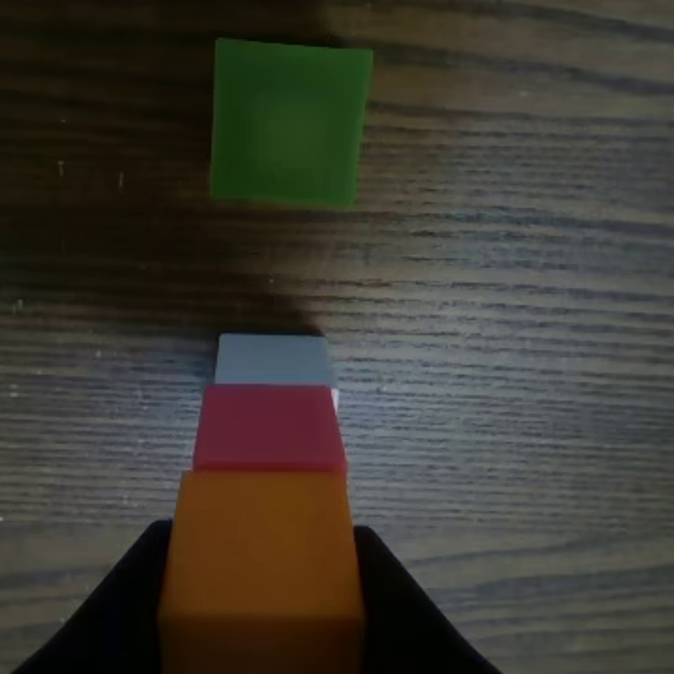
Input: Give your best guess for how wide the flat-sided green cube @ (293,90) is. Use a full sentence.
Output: The flat-sided green cube @ (293,90) is approximately 2.5 cm in width.
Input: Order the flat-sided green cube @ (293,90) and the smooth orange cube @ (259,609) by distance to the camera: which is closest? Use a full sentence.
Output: Between the flat-sided green cube @ (293,90) and the smooth orange cube @ (259,609), the one that comes first in depth is the smooth orange cube.
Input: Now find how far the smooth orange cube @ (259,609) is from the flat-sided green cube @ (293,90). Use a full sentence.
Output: distance from the flat-sided green cube @ (293,90) to the smooth orange cube @ (259,609) is roughly 8.0 cm
